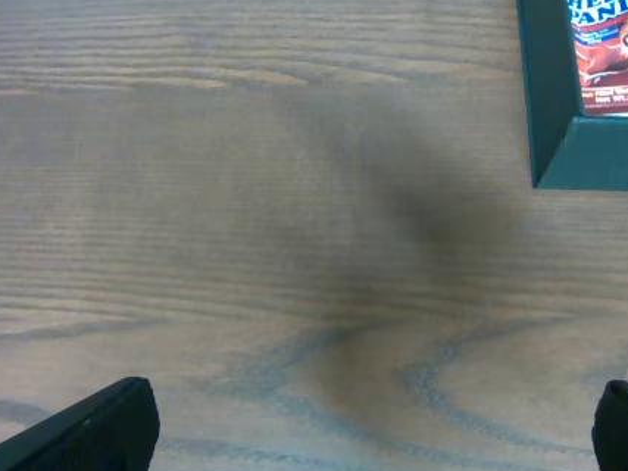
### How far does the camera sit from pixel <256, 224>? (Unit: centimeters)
32.4 centimeters

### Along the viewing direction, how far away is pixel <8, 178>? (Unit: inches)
14.6 inches

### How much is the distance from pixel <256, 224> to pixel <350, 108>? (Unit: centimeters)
11.0 centimeters

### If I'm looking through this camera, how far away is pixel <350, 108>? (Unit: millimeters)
349 millimeters

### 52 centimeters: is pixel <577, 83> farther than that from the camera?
No

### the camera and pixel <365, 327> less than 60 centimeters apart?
Yes

